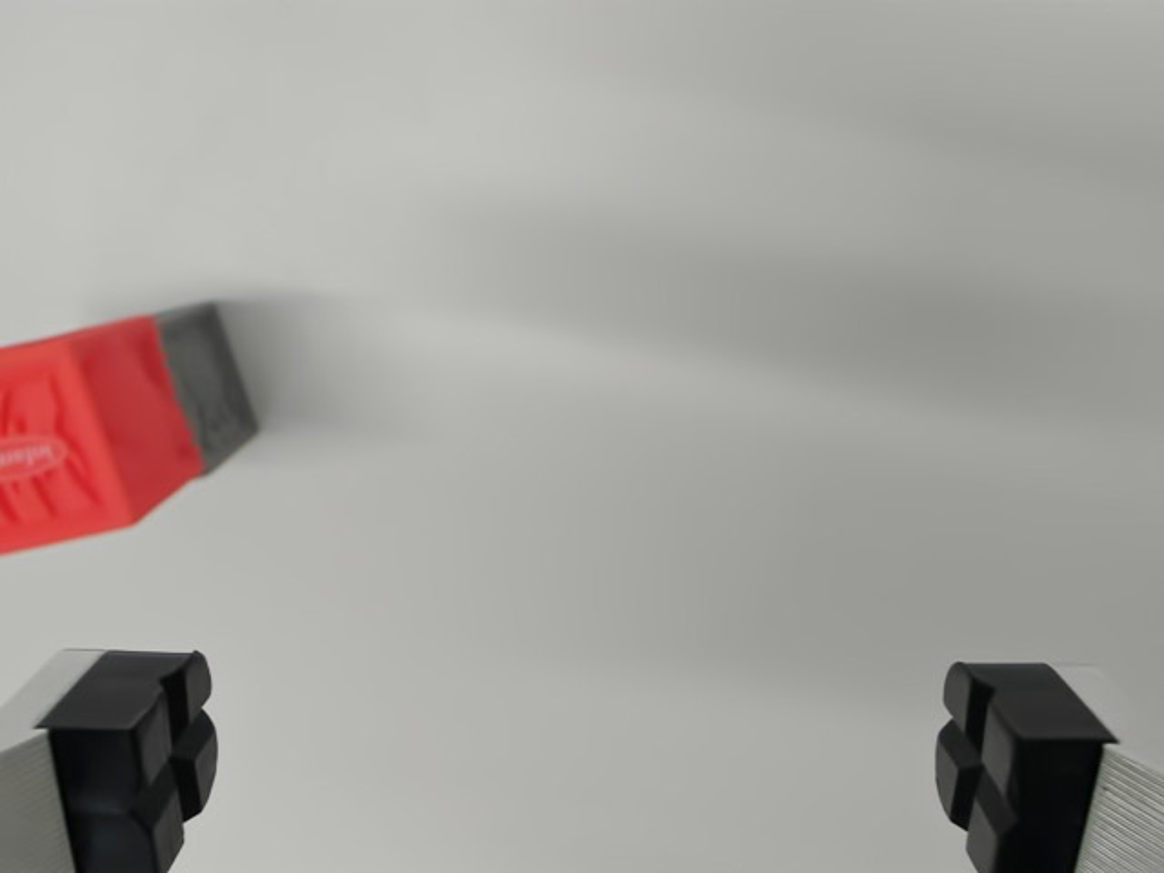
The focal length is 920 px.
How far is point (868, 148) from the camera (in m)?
0.34
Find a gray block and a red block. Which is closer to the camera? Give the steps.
Gray block: pixel (211, 371), depth ≈ 33.5 cm
Red block: pixel (91, 446), depth ≈ 25.3 cm
Comparison: 25.3 < 33.5
Closer to the camera: red block
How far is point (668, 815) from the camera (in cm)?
41.3
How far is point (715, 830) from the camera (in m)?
0.42
